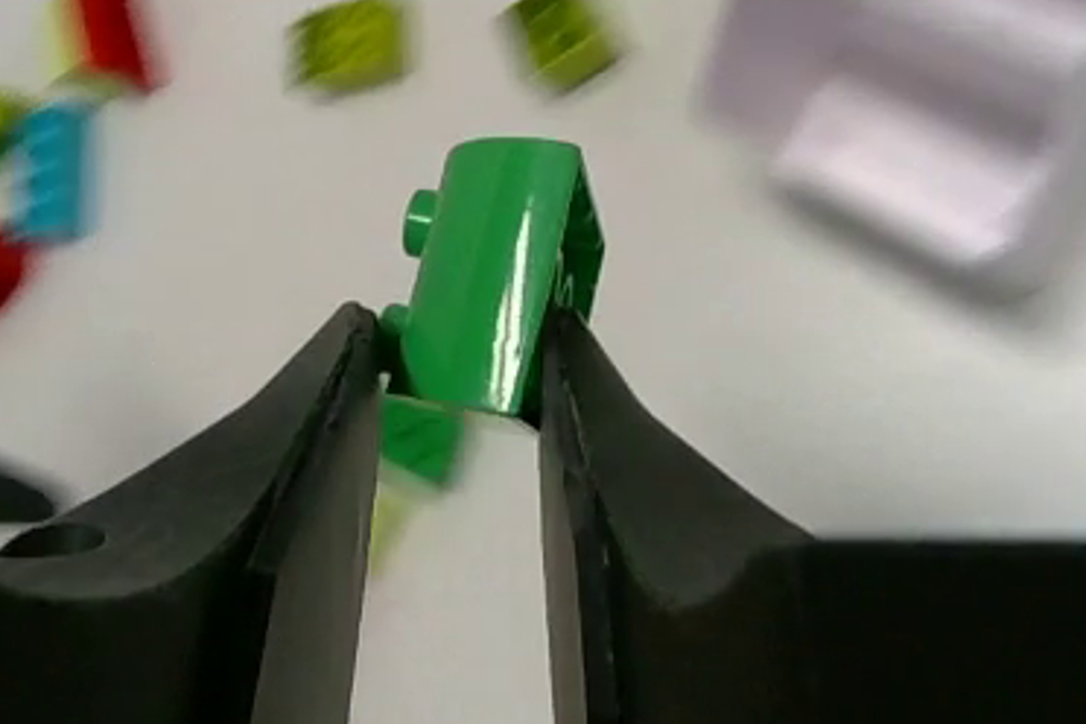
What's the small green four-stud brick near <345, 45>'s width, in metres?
about 0.037 m
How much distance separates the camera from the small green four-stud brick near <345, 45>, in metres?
about 0.465 m
